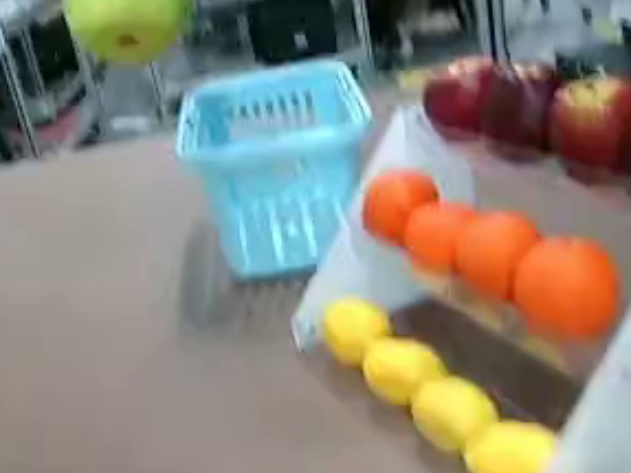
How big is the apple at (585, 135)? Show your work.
True span: about 7.6 cm
Edges: (572, 175), (604, 77)
Span in the image = sqrt((604 - 572)^2 + (175 - 77)^2) = 103 px
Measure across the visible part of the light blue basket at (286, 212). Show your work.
True span: about 18.0 cm
Edges: (205, 188), (359, 150)
Span in the image = sqrt((359 - 205)^2 + (188 - 150)^2) = 159 px
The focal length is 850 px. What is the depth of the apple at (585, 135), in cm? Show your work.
Distance = focal length * true span / span in the image = 850 * 7.6 / 103 = 62.7 cm
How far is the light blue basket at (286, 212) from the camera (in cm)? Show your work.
Distance = focal length * true span / span in the image = 850 * 18.0 / 159 = 96.2 cm
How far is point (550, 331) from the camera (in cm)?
64.4
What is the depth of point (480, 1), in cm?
154.9
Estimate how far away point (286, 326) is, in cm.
93.7
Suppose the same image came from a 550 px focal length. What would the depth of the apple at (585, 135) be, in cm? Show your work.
Distance = focal length * true span / span in the image = 550 * 7.6 / 103 = 40.6 cm
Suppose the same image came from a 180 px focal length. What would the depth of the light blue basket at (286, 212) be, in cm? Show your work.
Distance = focal length * true span / span in the image = 180 * 18.0 / 159 = 20.4 cm
